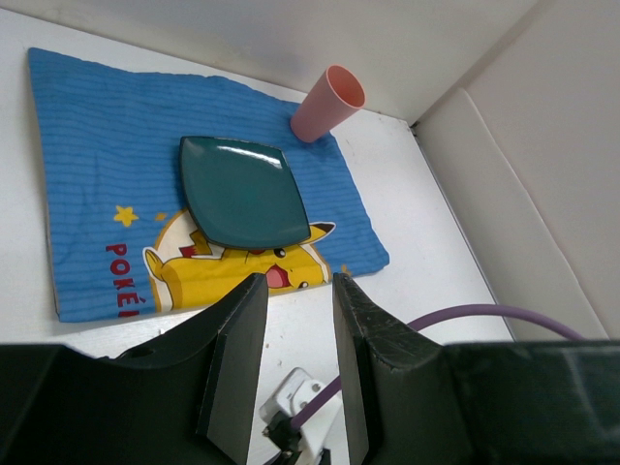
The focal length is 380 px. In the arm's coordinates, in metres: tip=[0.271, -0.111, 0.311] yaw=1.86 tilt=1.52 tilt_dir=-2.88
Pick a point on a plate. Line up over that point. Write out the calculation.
Plate: pixel (239, 186)
Spot straight below the gripper: (141, 408)
Gap right in the picture: about 0.058 m
Gap up in the picture: about 0.298 m
Picture right, in the arm's axes = (cos(yaw), sin(yaw)) = (cos(1.86), sin(1.86)) = (-0.285, 0.958)
Picture up, in the arm's axes = (-sin(yaw), cos(yaw)) = (-0.958, -0.285)
Move = gap right * picture right + gap up * picture up = 0.058 * (-0.285, 0.958) + 0.298 * (-0.958, -0.285) = (-0.302, -0.029) m
Target = tip + move = (0.271, -0.111) + (-0.302, -0.029) = (-0.031, -0.140) m
Length of the move = sqrt((-0.302)^2 + (-0.029)^2) = 0.303 m
Lined up before moving (within 0.02 m)? 0.303 >= 0.02, so no
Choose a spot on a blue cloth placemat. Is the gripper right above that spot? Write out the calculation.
Blue cloth placemat: pixel (130, 252)
Spot straight below the gripper: (141, 408)
Gap right in the picture: about -0.050 m
Gap up in the picture: about 0.159 m
Picture right, in the arm's axes = (cos(yaw), sin(yaw)) = (cos(1.86), sin(1.86)) = (-0.285, 0.958)
Picture up, in the arm's axes = (-sin(yaw), cos(yaw)) = (-0.958, -0.285)
Move = gap right * picture right + gap up * picture up = -0.050 * (-0.285, 0.958) + 0.159 * (-0.958, -0.285) = (-0.138, -0.093) m
Target = tip + move = (0.271, -0.111) + (-0.138, -0.093) = (0.133, -0.204) m
Length of the move = sqrt((-0.138)^2 + (-0.093)^2) = 0.166 m
Lined up (within 0.02 m)? 0.166 >= 0.02, so no
